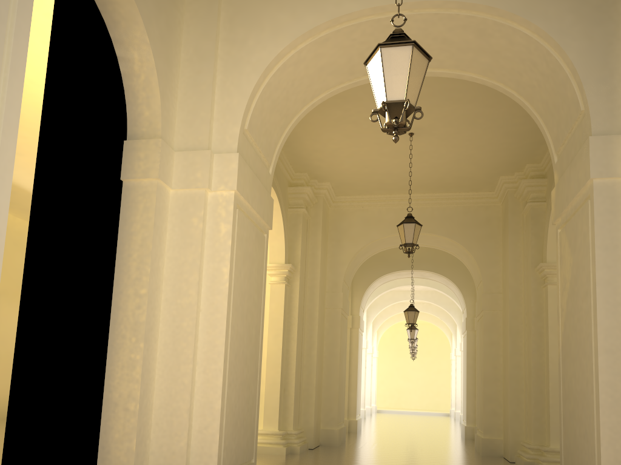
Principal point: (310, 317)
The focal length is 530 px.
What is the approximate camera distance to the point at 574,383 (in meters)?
5.58

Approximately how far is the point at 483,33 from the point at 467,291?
12.6 metres

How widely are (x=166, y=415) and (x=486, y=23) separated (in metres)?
5.42

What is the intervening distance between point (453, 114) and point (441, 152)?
1603 millimetres

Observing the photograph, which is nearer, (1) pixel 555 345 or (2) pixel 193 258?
(2) pixel 193 258

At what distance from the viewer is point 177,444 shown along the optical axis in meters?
5.41

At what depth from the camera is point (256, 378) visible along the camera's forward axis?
668 cm

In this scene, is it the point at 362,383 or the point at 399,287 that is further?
the point at 362,383

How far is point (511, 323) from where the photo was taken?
12.2 metres

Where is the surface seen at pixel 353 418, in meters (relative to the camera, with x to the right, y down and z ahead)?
(1.45, 3.44, 18.04)

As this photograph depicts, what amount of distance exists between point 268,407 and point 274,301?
7.86ft

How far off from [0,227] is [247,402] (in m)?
4.13

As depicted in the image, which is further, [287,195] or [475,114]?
[287,195]

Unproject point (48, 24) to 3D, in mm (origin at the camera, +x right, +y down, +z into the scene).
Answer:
(-3916, -4375, 7930)

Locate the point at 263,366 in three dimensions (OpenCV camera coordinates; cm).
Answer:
(-110, 116, 1241)

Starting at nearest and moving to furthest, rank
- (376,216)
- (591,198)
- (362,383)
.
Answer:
(591,198)
(376,216)
(362,383)

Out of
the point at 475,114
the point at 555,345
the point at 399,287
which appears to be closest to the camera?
the point at 475,114

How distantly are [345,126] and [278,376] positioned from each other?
5.50m

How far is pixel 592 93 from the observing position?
519cm

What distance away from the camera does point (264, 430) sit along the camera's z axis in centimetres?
1182

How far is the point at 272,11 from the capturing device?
599cm

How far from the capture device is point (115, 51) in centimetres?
544

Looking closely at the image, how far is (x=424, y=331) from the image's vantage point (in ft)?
130
